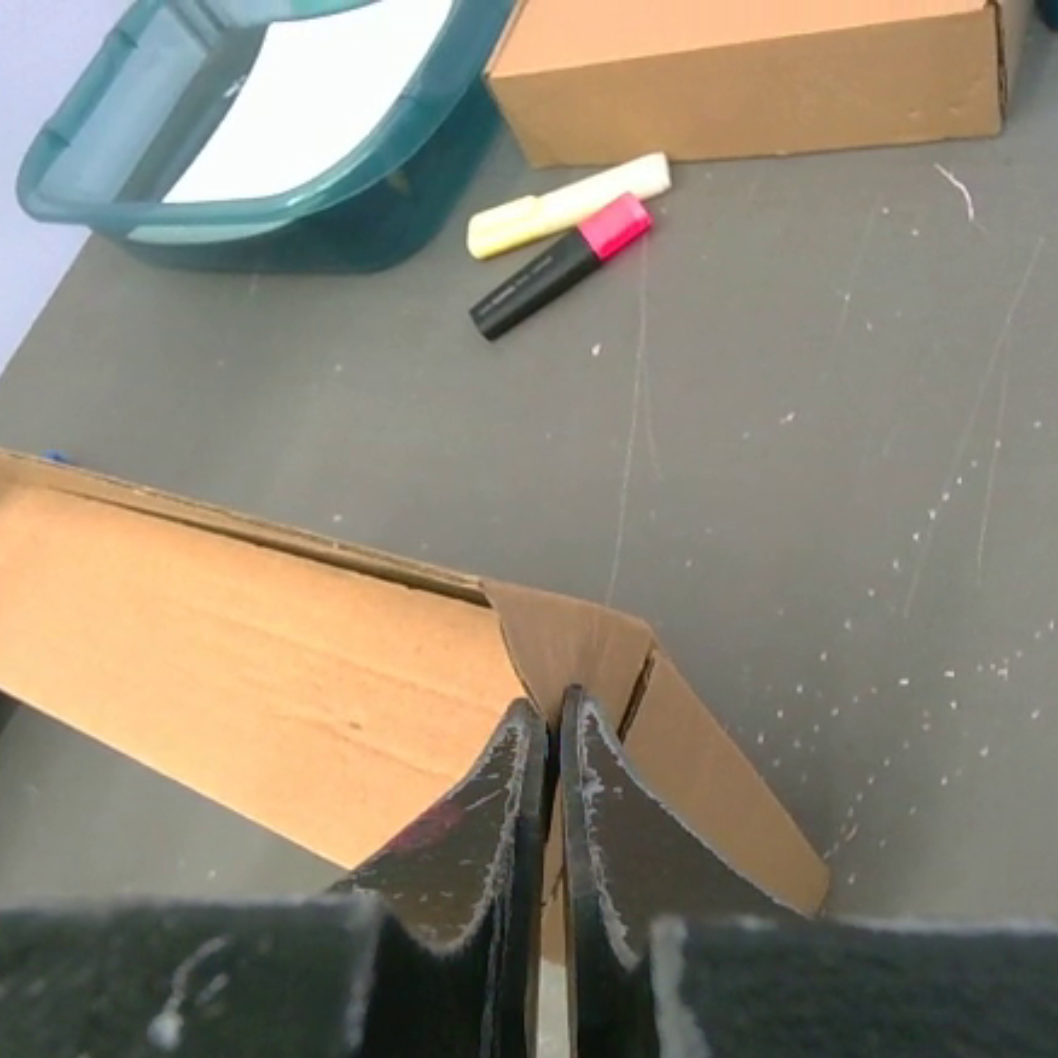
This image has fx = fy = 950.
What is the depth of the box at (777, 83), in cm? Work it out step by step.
Actual size: about 26.0 cm
Endpoints: (489, 83), (1010, 83)
Size in the image = 1010 - 489 = 521 px
Depth = focal length * actual size / size in the image = 950 * 26.0 / 521 = 47.4 cm
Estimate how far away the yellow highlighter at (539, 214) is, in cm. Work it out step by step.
Actual size: about 11.8 cm
Endpoints: (466, 241), (668, 169)
Size in the image = sqrt((668 - 466)^2 + (241 - 169)^2) = 214 px
Depth = focal length * actual size / size in the image = 950 * 11.8 / 214 = 52.4 cm
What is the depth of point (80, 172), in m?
0.681
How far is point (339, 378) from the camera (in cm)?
54.7
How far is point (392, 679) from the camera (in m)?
0.203
